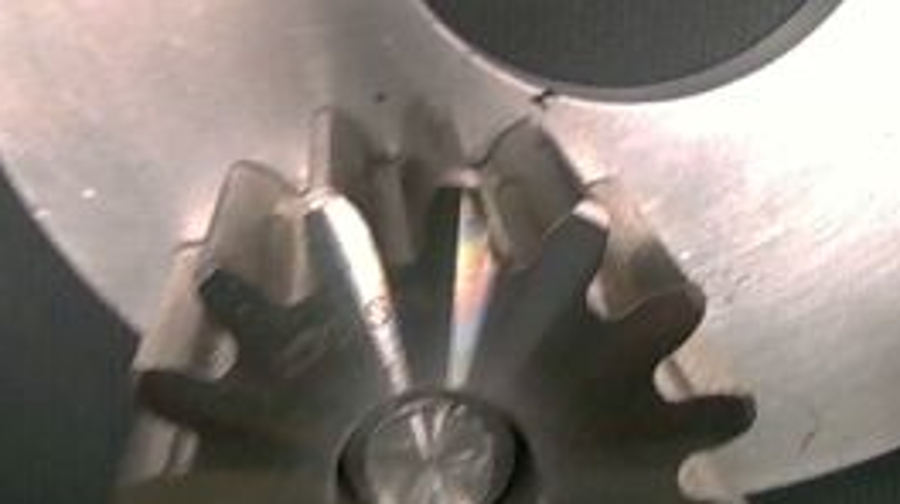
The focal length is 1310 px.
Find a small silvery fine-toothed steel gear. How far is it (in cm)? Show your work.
Pixel: (427, 437)
Edge pixels: (137, 425), (699, 453)
Apparent span = √((699 − 137)² + (453 − 425)²) = 563 px
Physical span ≈ 4.5 cm
Distance = focal length × physical span / apparent span = 1310 × 4.5 / 563 = 10.5 cm
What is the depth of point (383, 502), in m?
0.11
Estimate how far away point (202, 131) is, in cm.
13.0
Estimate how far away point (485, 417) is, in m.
0.10
